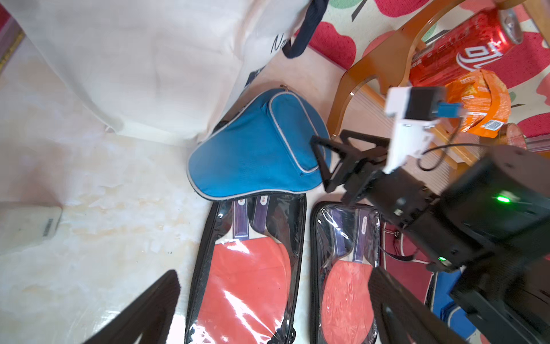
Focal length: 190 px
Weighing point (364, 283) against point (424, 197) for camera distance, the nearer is point (424, 197).
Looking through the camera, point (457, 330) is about forty-six centimetres away.
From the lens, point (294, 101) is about thirty-seven centimetres away.
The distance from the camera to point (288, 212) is thirty-six centimetres.
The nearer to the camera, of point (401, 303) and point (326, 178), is point (401, 303).
